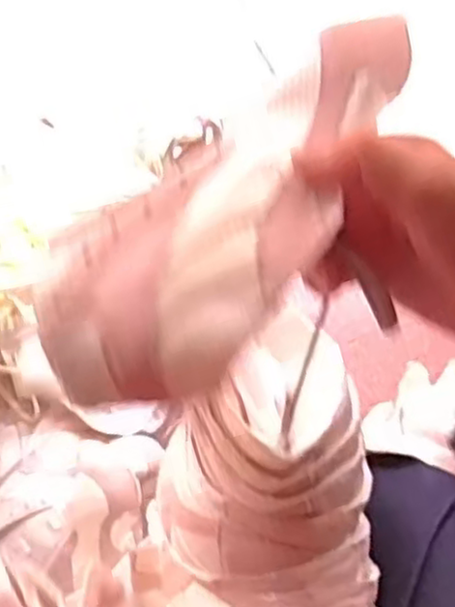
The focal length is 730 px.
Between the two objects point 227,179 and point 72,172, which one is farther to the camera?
point 72,172

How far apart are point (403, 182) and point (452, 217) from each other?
0.021 m

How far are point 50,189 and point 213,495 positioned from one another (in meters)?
0.592

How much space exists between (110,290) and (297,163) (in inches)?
3.25

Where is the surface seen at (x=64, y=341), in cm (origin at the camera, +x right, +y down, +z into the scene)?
(-6.2, 1.5, 27.4)

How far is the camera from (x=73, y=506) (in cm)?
72.5

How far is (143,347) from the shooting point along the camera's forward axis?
0.860 ft

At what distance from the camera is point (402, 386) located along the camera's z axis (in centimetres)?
99.9

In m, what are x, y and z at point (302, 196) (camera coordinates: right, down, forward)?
(0.027, -0.038, 0.265)

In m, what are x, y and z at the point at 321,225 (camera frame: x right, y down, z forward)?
(0.033, -0.027, 0.259)

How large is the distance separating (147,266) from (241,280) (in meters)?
0.038

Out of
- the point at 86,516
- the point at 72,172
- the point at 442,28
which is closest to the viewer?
the point at 86,516

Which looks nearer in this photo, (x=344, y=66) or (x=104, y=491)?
(x=344, y=66)

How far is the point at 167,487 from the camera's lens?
55.7cm

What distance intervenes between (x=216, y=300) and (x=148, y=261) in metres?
0.033

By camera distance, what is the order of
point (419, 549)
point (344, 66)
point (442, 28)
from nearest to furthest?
point (344, 66)
point (419, 549)
point (442, 28)

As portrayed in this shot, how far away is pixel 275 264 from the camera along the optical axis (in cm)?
25.4

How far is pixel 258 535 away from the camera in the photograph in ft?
1.596

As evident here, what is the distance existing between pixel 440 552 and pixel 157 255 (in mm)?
390

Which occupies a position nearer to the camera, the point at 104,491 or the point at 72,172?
the point at 104,491

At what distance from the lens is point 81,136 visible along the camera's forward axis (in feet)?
3.319

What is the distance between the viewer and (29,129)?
102.8cm

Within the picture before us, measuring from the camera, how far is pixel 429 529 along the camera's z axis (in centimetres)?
55.8
